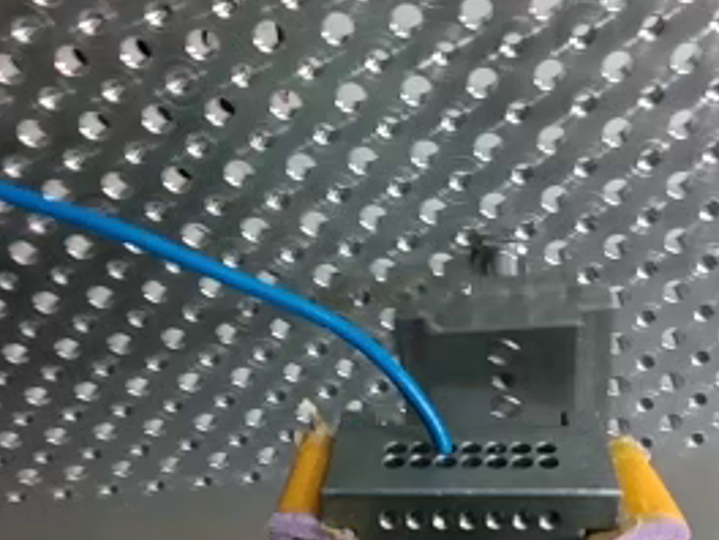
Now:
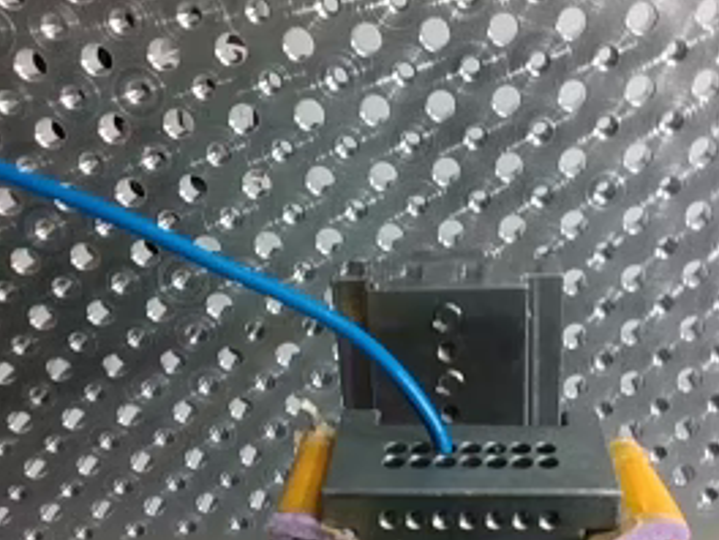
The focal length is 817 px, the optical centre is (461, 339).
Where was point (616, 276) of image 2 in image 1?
[659, 239]
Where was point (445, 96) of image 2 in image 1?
[487, 73]
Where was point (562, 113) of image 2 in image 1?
[606, 83]
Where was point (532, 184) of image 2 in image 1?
[575, 154]
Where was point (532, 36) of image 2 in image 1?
[576, 9]
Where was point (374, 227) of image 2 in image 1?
[419, 202]
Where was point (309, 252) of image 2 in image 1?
[356, 228]
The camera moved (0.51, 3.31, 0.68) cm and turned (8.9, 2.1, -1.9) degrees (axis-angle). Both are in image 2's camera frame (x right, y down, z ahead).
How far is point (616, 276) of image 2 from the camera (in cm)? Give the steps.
Same point in image 1: (659, 239)
Lens distortion: small
With the camera's turn undone = (659, 239) rotated by (-8.9, -2.1, 1.9) degrees = (627, 373)
Shift in y = 373 − 276 = 97 px
Pixels from centre = 373 − 339 = 34 px
Depth = (focal length × move down − pixels from centre × move ahead) ÷ shift = (817 × 3.31 − 34 × 0.68) ÷ 97 = (2704.27 − 23.12) ÷ 97 = 2681.15 ÷ 97 = 27.6 cm
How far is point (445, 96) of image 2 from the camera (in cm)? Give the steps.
Same point in image 1: (487, 73)
Lens distortion: small
With the camera's turn undone = (487, 73) rotated by (-8.9, -2.1, 1.9) degrees = (463, 208)
Shift in y = 208 − 96 = 112 px
Pixels from centre = 208 − 339 = -131 px
Depth = (focal length × move down − pixels from centre × move ahead) ÷ shift = (817 × 3.31 − (-131) × 0.68) ÷ 112 = (2704.27 − (-89.08)) ÷ 112 = 2793.35 ÷ 112 = 24.9 cm
